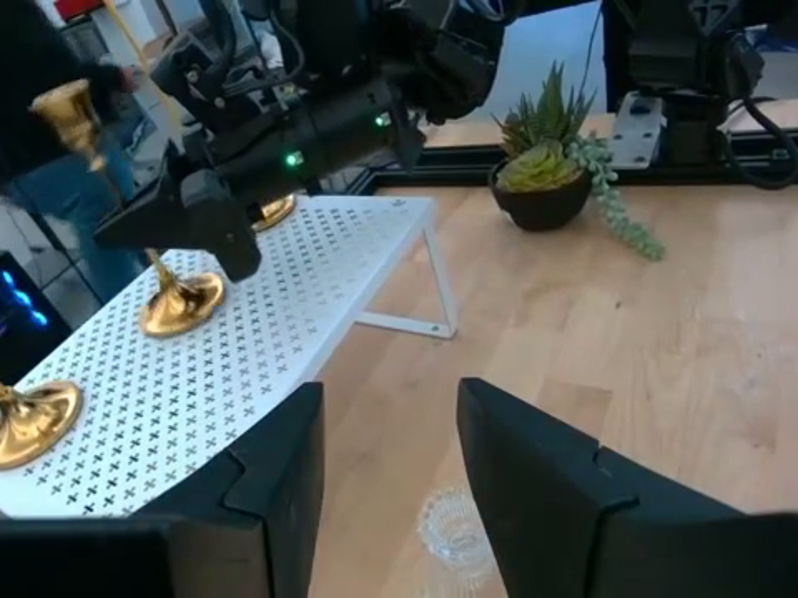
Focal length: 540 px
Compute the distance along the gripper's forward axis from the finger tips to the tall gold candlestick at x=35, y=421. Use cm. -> 18.1cm forward.
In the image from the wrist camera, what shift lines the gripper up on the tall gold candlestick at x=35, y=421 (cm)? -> Move the gripper 19.2cm left and 12.0cm down.
